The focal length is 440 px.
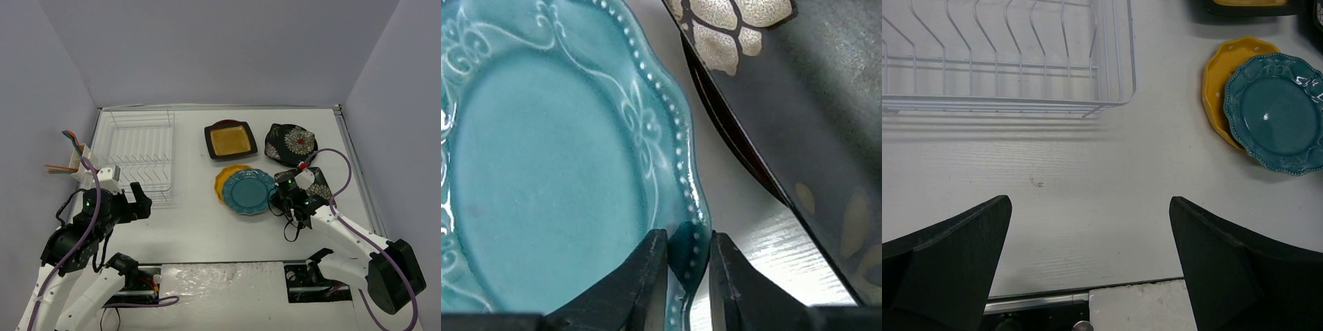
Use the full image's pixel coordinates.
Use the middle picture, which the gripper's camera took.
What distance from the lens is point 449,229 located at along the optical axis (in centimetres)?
24.0

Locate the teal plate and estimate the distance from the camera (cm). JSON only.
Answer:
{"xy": [535, 170], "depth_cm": 20.2}

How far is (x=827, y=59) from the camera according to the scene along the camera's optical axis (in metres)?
0.149

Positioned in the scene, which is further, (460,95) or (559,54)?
(460,95)

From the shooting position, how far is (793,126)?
15.2 cm

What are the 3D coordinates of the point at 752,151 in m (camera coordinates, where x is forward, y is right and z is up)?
(0.155, 0.032, 0.005)

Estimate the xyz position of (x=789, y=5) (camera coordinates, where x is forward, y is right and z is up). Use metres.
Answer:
(0.153, 0.045, 0.056)

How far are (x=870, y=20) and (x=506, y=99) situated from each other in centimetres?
15.4

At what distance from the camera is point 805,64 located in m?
0.152

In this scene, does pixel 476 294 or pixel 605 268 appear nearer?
pixel 605 268

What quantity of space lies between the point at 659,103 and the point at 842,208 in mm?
71

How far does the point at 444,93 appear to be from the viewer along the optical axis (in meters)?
0.223

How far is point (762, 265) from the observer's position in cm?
19.5

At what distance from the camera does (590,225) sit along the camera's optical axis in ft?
0.616

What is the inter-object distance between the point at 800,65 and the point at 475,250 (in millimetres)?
184

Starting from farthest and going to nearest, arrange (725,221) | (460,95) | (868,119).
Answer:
1. (460,95)
2. (725,221)
3. (868,119)

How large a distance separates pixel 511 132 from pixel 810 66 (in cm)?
13.5

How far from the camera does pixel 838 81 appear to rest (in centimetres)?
14.8
